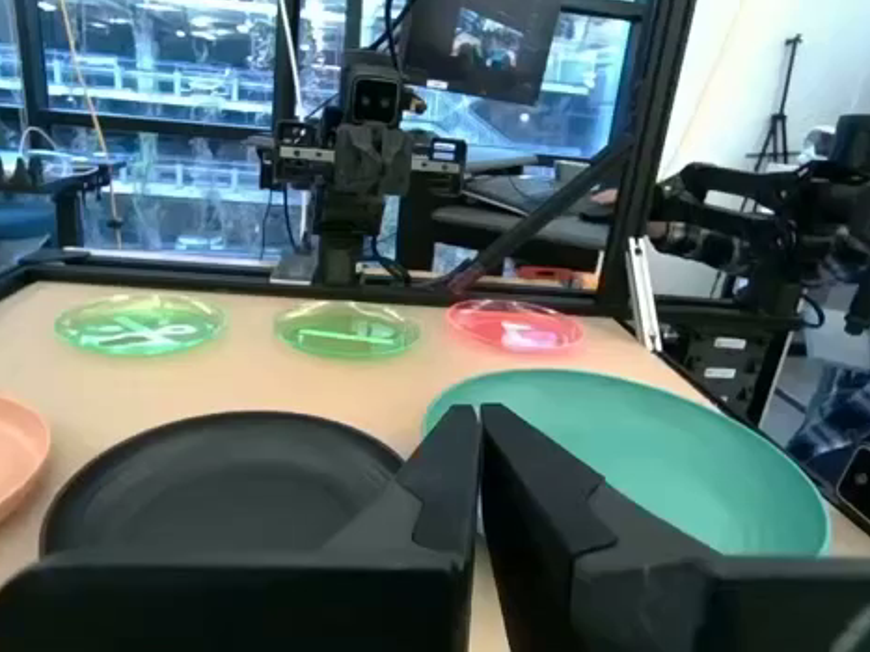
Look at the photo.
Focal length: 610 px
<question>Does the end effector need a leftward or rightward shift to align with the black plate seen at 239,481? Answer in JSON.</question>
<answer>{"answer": "left"}</answer>
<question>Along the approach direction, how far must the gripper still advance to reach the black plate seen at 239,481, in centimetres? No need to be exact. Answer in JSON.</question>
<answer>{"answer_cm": 23}</answer>
